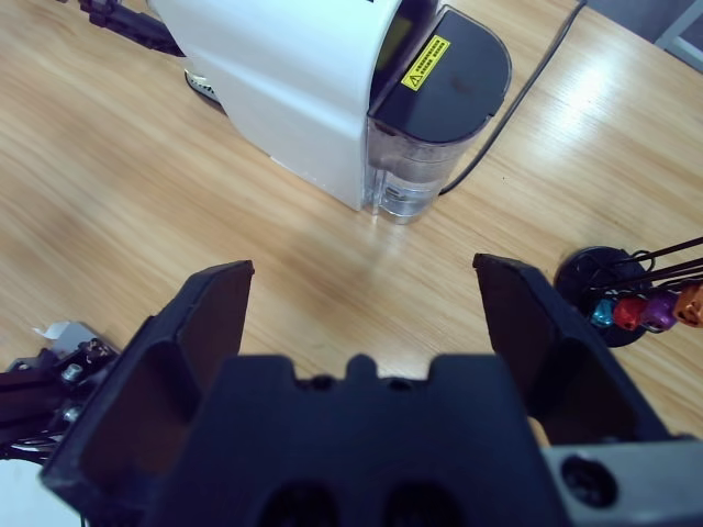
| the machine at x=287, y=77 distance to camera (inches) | 9 |
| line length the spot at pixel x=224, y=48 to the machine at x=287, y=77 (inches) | 2 |
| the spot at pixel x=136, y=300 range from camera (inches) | 14 |
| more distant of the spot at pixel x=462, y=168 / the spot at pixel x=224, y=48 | spot at pixel x=462, y=168 |
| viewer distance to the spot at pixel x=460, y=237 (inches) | 15 |
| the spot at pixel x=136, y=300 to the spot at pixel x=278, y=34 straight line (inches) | 12 |
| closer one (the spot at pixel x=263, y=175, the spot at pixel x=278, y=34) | spot at pixel x=278, y=34 |
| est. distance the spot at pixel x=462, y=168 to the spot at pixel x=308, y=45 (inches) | 10 |
